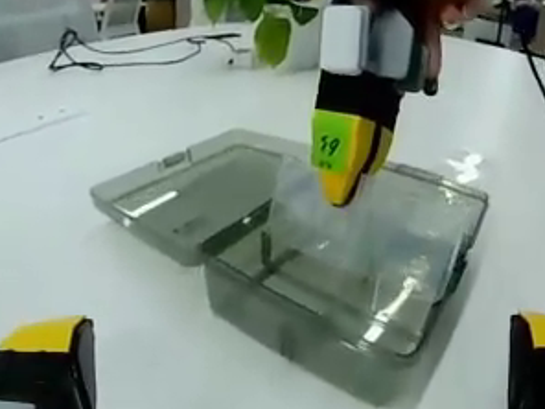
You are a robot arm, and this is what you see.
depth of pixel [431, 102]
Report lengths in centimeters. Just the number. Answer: 59.3
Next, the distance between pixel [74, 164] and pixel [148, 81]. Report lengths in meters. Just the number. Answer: 0.319
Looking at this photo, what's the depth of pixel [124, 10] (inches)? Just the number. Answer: 96.8
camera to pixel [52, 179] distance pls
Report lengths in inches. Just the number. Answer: 12.9
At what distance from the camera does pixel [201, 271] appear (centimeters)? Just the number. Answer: 24.3
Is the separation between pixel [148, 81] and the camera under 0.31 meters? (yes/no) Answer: no
